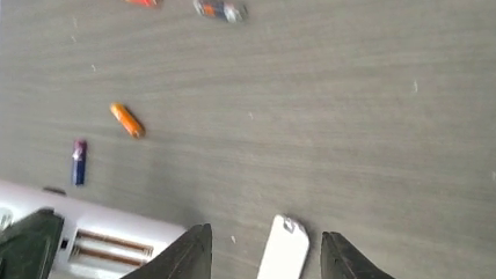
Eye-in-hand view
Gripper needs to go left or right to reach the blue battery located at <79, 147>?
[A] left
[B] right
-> A
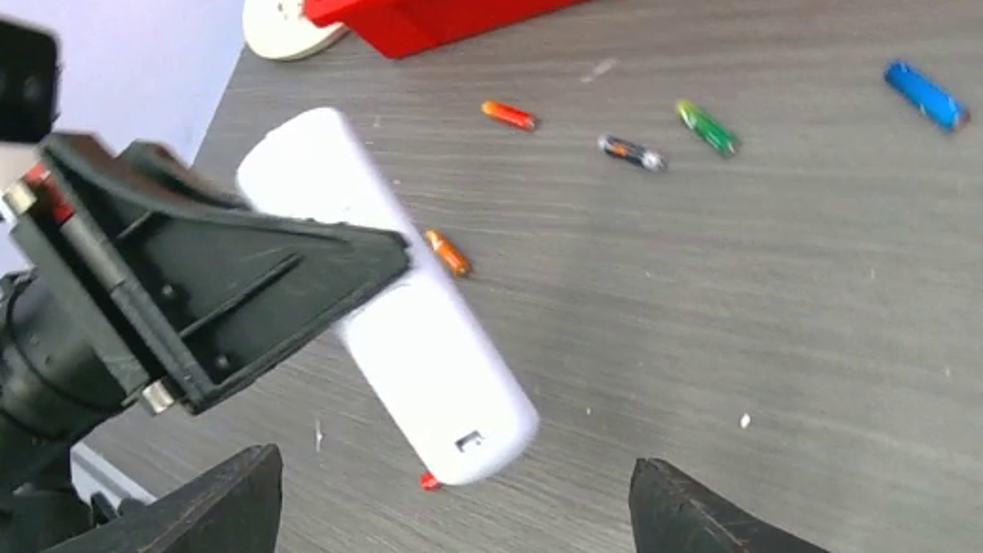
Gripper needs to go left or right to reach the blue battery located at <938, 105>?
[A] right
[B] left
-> A
